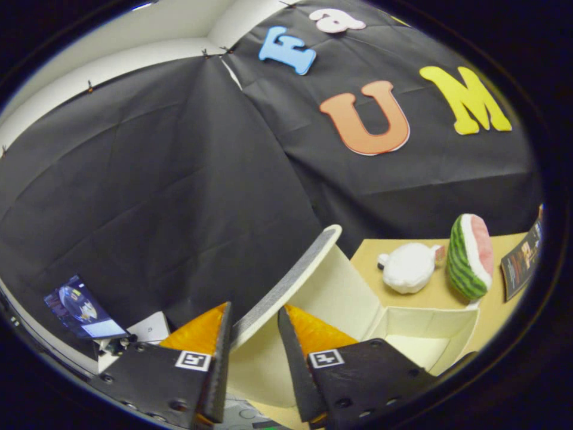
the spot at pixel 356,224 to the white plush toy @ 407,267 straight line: 49.5 cm
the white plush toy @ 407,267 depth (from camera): 40.6 cm
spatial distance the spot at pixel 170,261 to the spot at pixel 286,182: 65.1 cm
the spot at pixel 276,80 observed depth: 70.6 cm
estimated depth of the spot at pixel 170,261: 65.7 cm
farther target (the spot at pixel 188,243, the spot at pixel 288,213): the spot at pixel 288,213
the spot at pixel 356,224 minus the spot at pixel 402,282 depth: 48.5 cm
